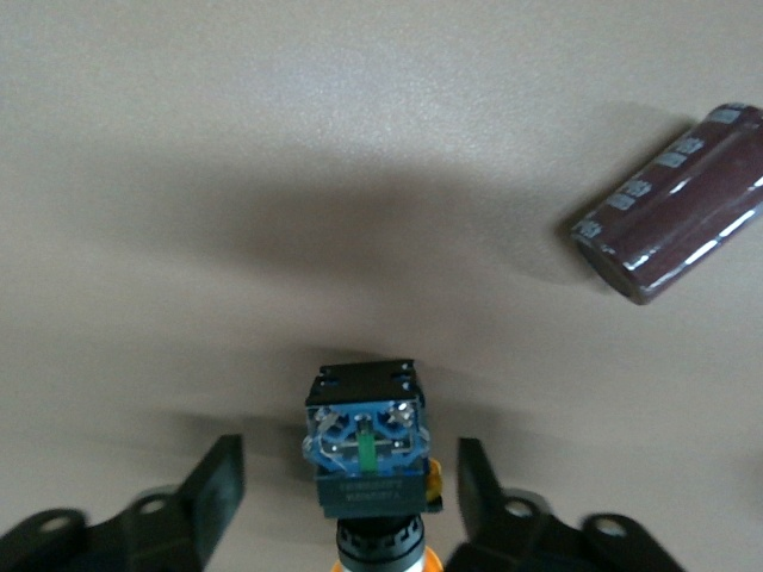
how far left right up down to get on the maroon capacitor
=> 92 millimetres right, 89 millimetres up
